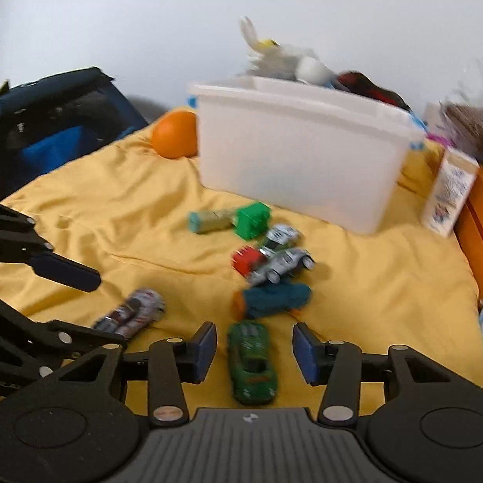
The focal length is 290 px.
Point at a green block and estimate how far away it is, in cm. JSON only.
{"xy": [253, 218], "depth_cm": 28.0}
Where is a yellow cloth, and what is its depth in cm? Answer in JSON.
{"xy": [112, 211], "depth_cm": 30.9}
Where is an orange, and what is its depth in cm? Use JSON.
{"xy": [173, 137], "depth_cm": 40.7}
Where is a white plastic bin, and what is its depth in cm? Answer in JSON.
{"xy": [324, 153], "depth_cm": 27.7}
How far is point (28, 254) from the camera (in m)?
0.136
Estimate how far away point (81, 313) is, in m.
0.202
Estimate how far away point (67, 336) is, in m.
0.115
